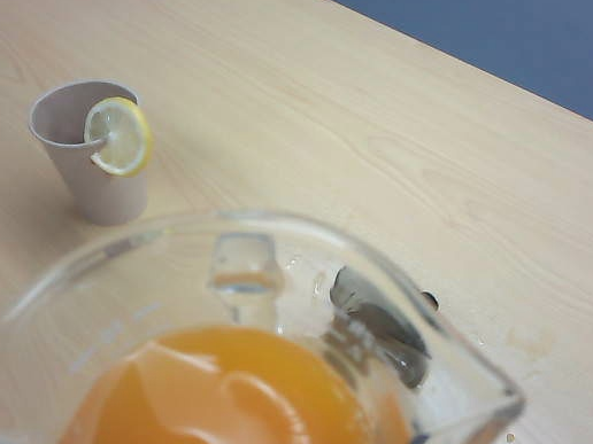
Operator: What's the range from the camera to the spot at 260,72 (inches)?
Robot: 22.8in
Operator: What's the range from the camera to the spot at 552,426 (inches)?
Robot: 12.9in
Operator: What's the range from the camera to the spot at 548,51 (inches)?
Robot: 21.5in
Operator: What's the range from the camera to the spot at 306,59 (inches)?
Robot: 23.7in
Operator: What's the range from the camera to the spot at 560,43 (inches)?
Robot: 21.0in
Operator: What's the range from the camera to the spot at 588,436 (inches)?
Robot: 12.8in
